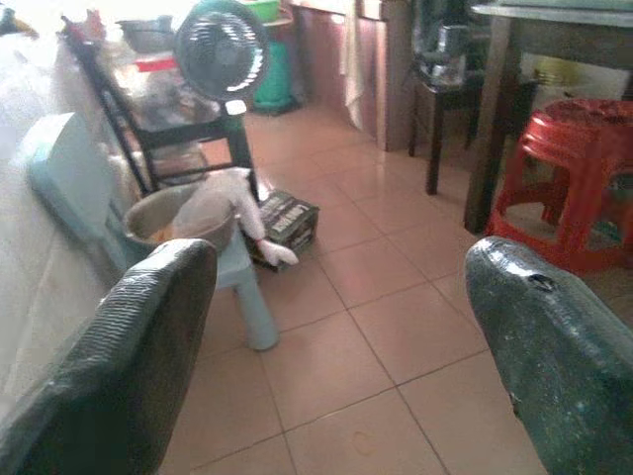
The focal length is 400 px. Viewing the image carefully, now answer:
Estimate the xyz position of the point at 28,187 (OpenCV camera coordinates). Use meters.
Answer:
(-0.445, -0.075, 0.612)

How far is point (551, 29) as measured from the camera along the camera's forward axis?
3.003 ft

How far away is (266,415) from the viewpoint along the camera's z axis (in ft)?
2.928

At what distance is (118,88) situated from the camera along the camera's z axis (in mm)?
1216

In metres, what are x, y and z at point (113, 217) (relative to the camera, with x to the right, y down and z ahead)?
(-0.449, -0.042, 0.874)

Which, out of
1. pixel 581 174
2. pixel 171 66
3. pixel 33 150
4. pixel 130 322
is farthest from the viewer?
pixel 171 66

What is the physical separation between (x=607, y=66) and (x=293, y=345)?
94.0 centimetres

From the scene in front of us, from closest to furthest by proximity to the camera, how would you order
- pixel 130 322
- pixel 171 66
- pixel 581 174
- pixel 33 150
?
pixel 130 322 < pixel 33 150 < pixel 581 174 < pixel 171 66

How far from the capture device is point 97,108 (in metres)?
1.169

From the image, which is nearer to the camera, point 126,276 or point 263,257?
point 126,276

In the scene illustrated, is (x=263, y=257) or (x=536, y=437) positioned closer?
(x=536, y=437)

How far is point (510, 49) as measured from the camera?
3.407 feet

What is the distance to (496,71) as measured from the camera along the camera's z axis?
1.089m

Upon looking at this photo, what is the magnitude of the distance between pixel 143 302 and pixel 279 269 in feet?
3.957

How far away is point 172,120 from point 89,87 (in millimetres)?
243

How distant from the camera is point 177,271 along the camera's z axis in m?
0.077

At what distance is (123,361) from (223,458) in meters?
0.903

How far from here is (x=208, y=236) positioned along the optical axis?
2.859ft

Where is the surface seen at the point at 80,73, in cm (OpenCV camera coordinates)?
(-65.7, -44.7, 110.3)

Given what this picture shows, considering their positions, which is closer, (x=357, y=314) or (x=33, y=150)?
(x=33, y=150)

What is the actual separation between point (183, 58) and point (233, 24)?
15.1 cm

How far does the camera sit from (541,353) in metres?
0.069

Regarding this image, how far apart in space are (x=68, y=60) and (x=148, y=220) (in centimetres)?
48.0
